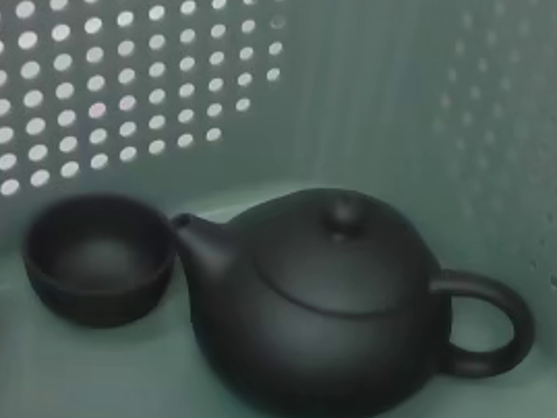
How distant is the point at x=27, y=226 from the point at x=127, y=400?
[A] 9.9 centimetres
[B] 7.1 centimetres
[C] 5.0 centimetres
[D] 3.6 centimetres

[B] 7.1 centimetres

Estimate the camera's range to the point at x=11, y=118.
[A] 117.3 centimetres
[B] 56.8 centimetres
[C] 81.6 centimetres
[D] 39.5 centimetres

[D] 39.5 centimetres

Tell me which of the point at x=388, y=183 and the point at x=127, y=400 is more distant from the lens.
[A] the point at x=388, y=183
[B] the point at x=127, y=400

[A] the point at x=388, y=183

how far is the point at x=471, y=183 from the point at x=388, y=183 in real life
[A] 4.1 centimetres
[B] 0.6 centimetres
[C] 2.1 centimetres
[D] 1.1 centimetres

[A] 4.1 centimetres

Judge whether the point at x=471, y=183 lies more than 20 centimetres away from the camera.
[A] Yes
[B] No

[A] Yes

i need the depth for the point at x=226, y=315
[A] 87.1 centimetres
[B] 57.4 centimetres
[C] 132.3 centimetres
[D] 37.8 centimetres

[D] 37.8 centimetres

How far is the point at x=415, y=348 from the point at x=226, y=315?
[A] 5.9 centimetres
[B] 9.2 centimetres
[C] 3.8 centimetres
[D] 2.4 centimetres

[A] 5.9 centimetres

